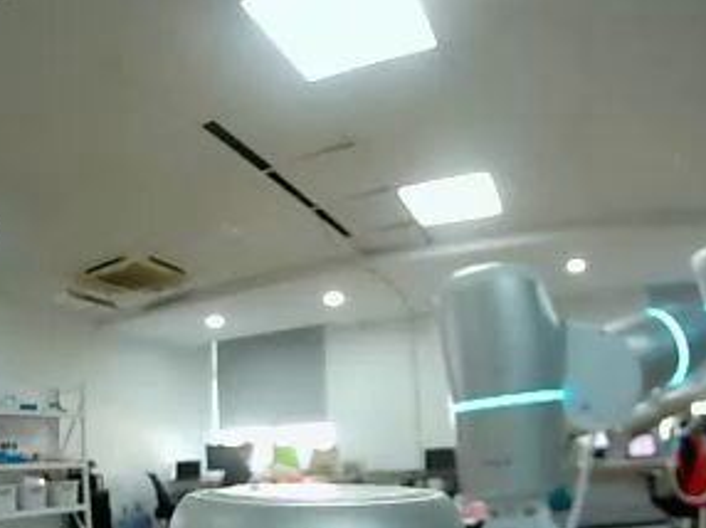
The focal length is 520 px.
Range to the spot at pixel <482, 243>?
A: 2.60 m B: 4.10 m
B: 4.10 m
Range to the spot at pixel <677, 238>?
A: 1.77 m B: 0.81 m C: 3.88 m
C: 3.88 m
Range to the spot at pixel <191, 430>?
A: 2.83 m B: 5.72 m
B: 5.72 m
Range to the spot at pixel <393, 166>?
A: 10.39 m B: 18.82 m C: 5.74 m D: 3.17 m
D: 3.17 m
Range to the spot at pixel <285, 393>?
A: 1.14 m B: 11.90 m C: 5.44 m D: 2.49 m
C: 5.44 m
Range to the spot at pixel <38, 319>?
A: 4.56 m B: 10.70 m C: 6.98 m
A: 4.56 m
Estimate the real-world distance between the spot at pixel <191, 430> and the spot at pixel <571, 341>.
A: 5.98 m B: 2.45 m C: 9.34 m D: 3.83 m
A: 5.98 m
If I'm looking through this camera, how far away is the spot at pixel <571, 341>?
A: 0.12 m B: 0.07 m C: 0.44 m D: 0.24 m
C: 0.44 m
